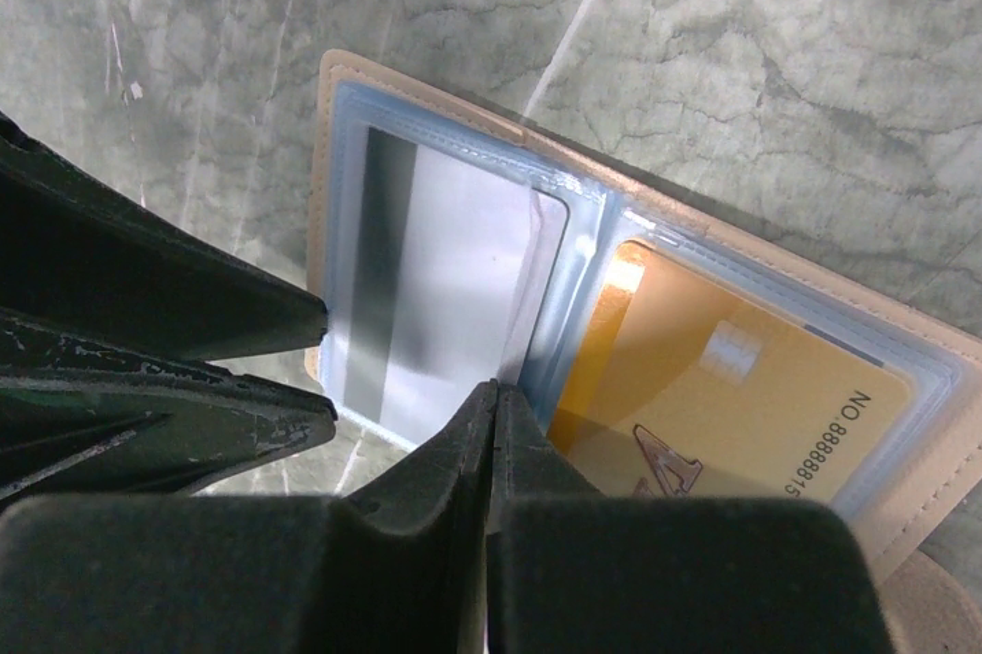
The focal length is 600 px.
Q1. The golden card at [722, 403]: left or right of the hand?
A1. Right, as far as I can tell.

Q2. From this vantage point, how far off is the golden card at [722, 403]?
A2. Roughly 110 millimetres.

